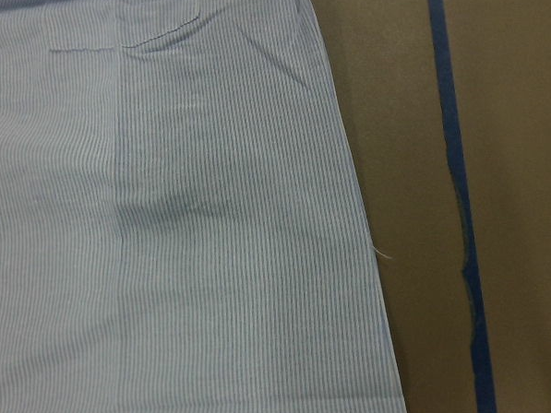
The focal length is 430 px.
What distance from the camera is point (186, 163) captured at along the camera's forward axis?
10.80 inches

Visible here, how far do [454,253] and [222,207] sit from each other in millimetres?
141

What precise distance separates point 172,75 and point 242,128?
0.066 metres

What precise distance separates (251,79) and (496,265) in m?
0.190

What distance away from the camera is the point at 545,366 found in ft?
0.755

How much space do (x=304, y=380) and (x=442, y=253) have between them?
0.353 feet

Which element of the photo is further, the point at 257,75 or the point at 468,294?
the point at 257,75

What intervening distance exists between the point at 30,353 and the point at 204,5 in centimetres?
25.6

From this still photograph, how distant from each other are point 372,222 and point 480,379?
0.338 ft

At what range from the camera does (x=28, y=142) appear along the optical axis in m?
0.291

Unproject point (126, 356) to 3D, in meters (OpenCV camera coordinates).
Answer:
(-0.089, 0.090, 0.257)

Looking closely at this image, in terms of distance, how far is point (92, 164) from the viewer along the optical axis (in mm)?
284

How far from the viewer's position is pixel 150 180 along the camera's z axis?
0.908 ft

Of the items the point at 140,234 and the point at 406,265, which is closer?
the point at 406,265

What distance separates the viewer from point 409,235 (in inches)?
9.95

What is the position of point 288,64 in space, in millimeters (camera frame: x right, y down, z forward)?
(9, -94, 282)

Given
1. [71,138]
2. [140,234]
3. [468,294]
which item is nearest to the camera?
[468,294]

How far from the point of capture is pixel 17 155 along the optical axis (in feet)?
0.948

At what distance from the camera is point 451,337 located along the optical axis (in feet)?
0.783

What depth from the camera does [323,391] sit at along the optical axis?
23.9 cm

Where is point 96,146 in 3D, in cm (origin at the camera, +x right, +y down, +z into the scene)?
(-12.0, -4.1, 28.8)

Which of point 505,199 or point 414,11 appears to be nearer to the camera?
point 505,199

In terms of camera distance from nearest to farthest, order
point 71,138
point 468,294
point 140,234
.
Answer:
point 468,294 < point 140,234 < point 71,138
